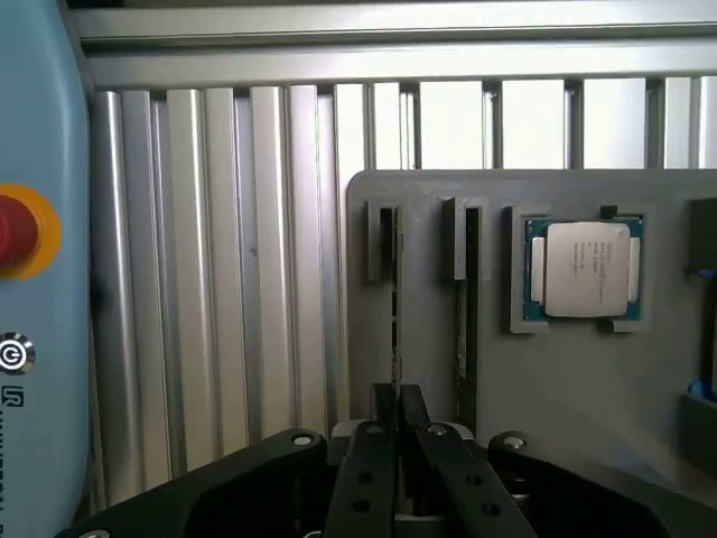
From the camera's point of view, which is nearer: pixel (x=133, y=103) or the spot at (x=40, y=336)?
That's the spot at (x=40, y=336).
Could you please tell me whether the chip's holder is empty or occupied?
Occupied
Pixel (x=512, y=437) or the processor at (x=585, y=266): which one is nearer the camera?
I'd say pixel (x=512, y=437).
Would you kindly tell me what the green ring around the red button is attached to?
The ring around the red button is actually yellow-orange, not green, and it is on the light blue panel.
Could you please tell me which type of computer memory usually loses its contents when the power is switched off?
RAM (volatile memory)
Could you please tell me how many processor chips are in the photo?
Just one
